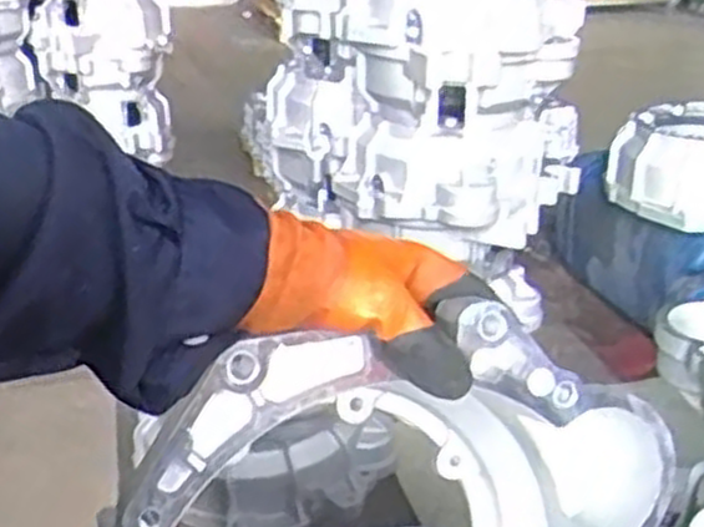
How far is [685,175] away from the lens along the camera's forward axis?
1462 mm

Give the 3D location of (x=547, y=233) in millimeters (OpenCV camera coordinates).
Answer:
(367, -56, 1804)

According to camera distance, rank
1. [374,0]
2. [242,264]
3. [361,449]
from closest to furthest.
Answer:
[242,264] → [361,449] → [374,0]

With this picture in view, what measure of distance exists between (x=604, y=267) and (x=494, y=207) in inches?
14.26

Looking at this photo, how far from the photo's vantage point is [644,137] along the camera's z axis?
4.941ft

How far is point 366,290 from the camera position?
1.521ft

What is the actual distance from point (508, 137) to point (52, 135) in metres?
1.099

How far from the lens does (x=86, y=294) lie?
395 mm

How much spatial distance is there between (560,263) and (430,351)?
1367 mm

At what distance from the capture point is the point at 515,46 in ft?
4.312

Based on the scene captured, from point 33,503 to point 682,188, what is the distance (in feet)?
4.620

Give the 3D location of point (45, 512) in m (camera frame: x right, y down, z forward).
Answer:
(-0.628, 0.510, 1.961)

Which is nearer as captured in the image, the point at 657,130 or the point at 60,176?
the point at 60,176

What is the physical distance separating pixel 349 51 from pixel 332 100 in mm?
95

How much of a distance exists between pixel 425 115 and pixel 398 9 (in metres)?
0.156

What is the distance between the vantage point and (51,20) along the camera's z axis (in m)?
2.409

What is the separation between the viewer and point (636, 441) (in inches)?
23.56

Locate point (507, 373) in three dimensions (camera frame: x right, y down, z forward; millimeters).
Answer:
(85, 60, 521)

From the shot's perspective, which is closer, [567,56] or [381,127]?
[567,56]

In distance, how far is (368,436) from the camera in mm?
1260

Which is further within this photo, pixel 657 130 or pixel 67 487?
pixel 67 487

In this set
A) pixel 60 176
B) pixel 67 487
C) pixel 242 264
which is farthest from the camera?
pixel 67 487

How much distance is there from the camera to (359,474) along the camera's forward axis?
122.9cm
